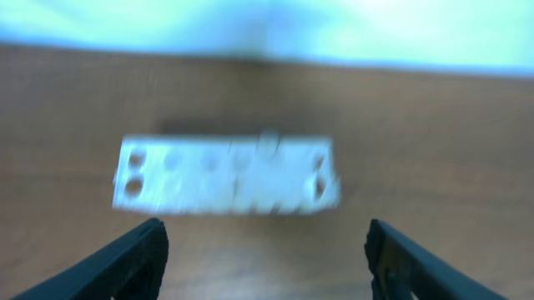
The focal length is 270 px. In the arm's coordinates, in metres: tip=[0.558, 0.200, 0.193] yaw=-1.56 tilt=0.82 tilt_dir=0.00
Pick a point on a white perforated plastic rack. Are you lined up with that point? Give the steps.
White perforated plastic rack: at (225, 174)
Where the gripper would land if it went straight down: (263, 242)
Error right in the picture ≈ -0.033 m
Error up in the picture ≈ 0.052 m
Picture right, in the arm's axes = (cos(yaw), sin(yaw)) = (cos(-1.56), sin(-1.56)) = (0.011, -1.000)
Picture up, in the arm's axes = (-sin(yaw), cos(yaw)) = (1.000, 0.011)
Move = error right × picture right + error up × picture up = -0.033 × (0.011, -1.000) + 0.052 × (1.000, 0.011) = (0.052, 0.034) m
New position = tip + move = (0.558, 0.200) + (0.052, 0.034) = (0.610, 0.234) m
Distance to move = √(0.052² + 0.034²) = 0.062 m
Lined up (within 0.02 m)? 0.062 ≥ 0.02, so no
